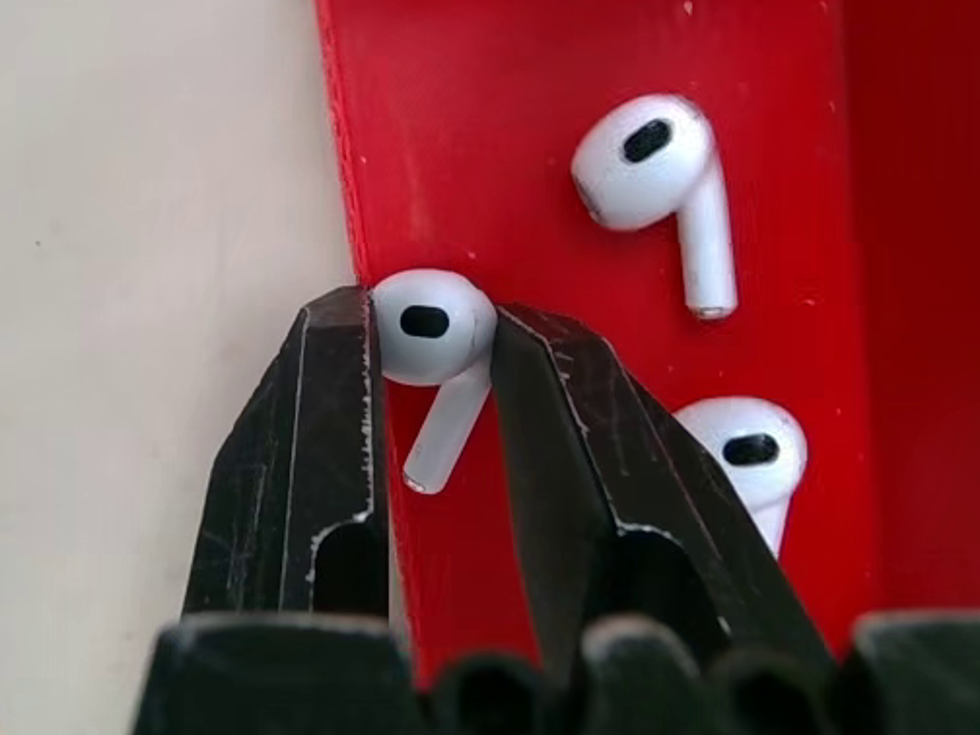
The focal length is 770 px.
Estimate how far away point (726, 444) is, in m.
0.107
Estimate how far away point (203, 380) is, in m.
0.114
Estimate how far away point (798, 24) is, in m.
0.106
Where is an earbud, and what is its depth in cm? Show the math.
Location: (646, 166)
Edges: (600, 224), (726, 197)
Size in the image = √((726 − 600)² + (224 − 197)²) = 129 px
True size ≈ 1.7 cm
Depth = focal length × true size ÷ size in the image = 770 × 1.7 ÷ 129 = 10.1 cm
